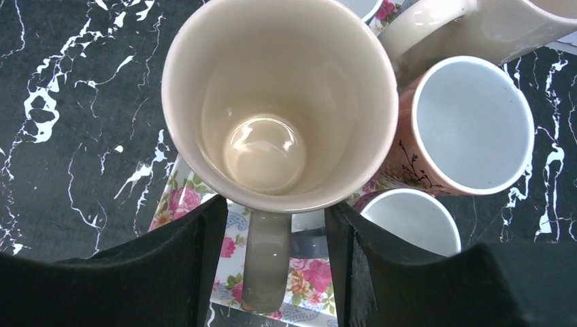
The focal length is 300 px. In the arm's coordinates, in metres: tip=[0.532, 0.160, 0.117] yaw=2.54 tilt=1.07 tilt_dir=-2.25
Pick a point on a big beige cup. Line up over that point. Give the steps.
Big beige cup: pixel (281, 98)
Spot straight below the gripper: (260, 209)
Gap right in the image ≈ 0.005 m
Gap up in the image ≈ 0.058 m
Image right, in the arm's axes = (cos(yaw), sin(yaw)) = (cos(2.54), sin(2.54)) = (-0.824, 0.566)
Image up, in the arm's axes = (-sin(yaw), cos(yaw)) = (-0.566, -0.824)
Move = gap right × image right + gap up × image up = 0.005 × (-0.824, 0.566) + 0.058 × (-0.566, -0.824) = (-0.037, -0.045) m
Target = tip + move = (0.532, 0.160) + (-0.037, -0.045) = (0.495, 0.115) m
Distance to move = √((-0.037)² + (-0.045)²) = 0.058 m
Lined up before moving (within 0.02 m)? 0.058 ≥ 0.02, so no
